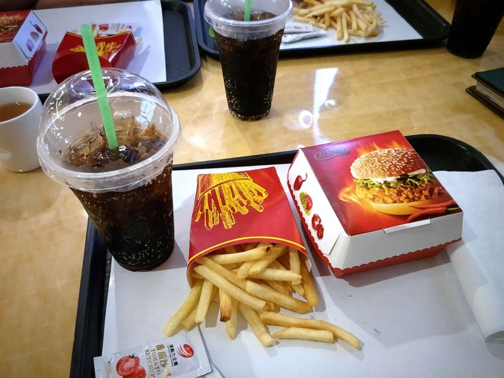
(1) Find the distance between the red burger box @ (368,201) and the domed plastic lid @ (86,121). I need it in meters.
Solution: I get 0.206 meters.
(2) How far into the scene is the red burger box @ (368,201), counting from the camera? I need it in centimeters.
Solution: Depth: 36.6 centimeters.
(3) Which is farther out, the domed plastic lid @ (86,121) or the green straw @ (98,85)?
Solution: The domed plastic lid lies farther out.
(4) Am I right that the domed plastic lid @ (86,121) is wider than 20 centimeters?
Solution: no
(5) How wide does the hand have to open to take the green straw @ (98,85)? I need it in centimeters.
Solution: I'd say 0.6 centimeters.
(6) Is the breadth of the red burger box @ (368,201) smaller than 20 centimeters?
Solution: yes
